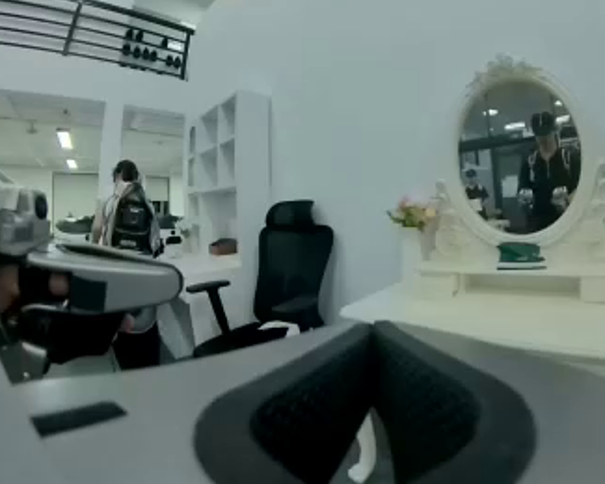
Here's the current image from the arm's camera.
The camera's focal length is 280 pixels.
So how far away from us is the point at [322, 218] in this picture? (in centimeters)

156.4cm

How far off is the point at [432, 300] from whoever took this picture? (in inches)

34.9in

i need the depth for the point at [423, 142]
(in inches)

40.5in

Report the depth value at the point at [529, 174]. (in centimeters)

75.4cm

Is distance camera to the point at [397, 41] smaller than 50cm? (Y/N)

N

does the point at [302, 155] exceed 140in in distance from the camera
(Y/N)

N

